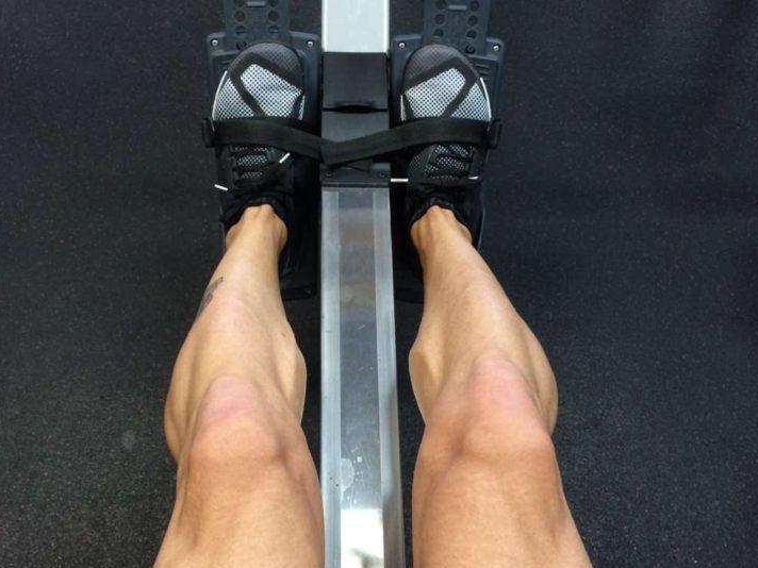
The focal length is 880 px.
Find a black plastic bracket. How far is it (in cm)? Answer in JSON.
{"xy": [355, 112], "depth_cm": 98.5}
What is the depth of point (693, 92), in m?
1.251
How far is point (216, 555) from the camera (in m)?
0.629
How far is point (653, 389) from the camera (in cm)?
104.7
